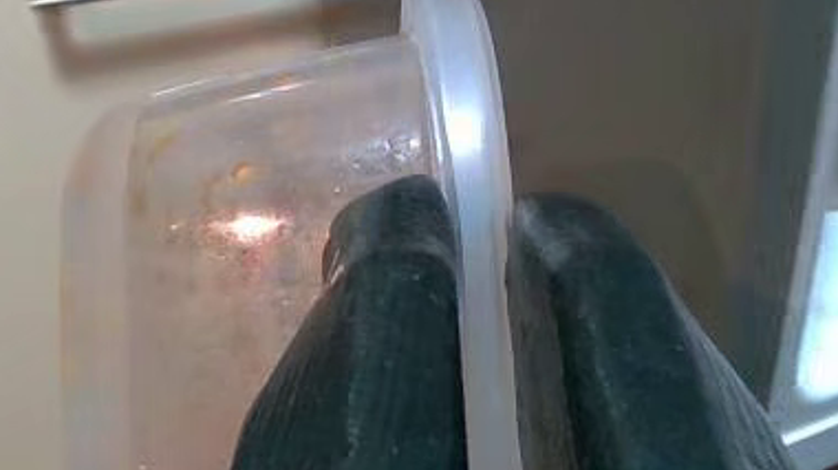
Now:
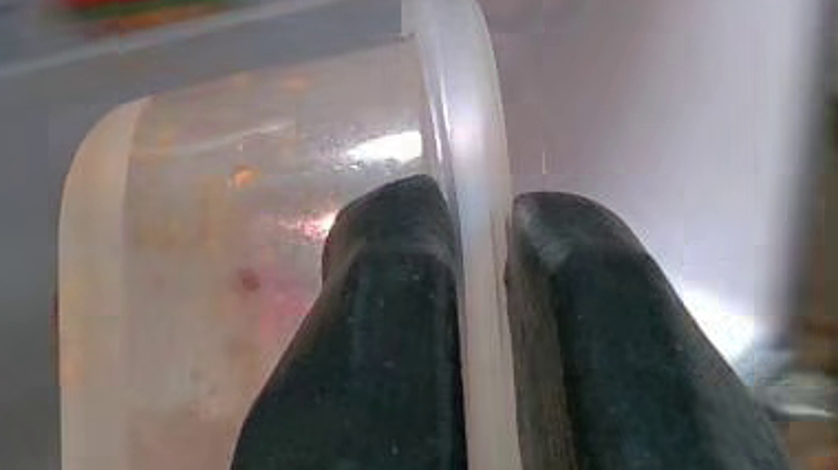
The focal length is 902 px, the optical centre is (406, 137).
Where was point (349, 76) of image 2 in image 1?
moved
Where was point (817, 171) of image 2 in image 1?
out of view
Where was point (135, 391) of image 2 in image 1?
moved
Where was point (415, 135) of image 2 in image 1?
moved
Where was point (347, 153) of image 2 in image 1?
moved
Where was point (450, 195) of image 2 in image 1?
moved
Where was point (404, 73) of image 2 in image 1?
moved
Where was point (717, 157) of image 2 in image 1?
out of view
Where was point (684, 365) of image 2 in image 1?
on the gripper
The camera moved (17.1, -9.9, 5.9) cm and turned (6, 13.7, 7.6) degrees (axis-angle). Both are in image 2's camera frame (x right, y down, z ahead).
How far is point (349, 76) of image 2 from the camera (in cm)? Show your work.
Same point in image 1: it moved, so can't triangulate
Depth ~ 12.5 cm
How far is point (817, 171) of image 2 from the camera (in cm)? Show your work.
Same point in image 1: out of view, so can't triangulate
Depth ~ 38.7 cm
